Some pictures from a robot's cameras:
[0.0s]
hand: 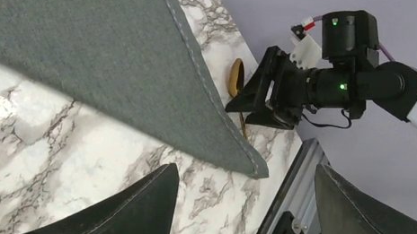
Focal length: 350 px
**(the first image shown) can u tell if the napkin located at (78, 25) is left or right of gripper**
Left

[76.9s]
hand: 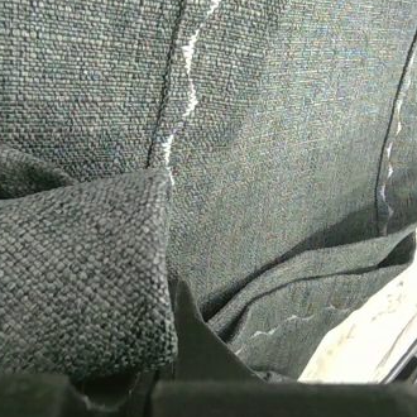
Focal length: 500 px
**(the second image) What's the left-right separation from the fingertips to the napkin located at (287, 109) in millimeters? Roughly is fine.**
41 mm to the right

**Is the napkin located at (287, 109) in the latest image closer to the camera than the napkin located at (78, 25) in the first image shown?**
Yes

